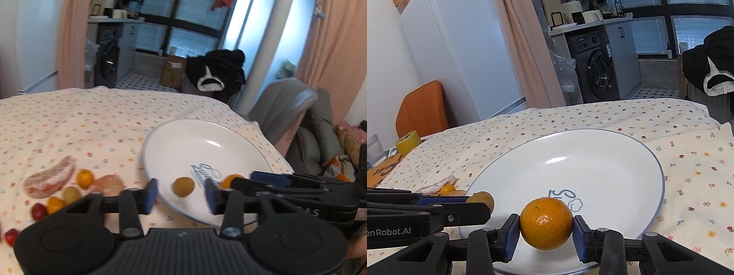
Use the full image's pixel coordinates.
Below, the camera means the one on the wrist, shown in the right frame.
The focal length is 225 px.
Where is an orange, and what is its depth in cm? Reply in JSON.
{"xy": [546, 223], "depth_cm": 12.5}
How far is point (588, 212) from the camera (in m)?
0.214
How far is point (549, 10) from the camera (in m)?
1.348
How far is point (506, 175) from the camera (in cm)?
27.8
